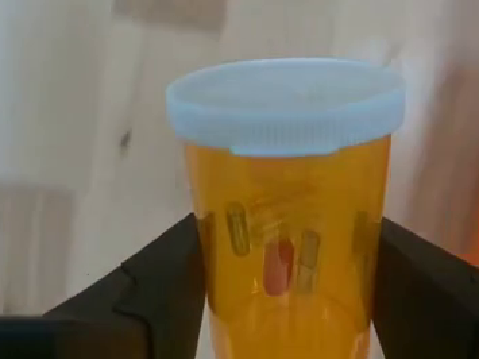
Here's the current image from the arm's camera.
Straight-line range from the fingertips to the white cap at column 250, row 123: 1.9 in.
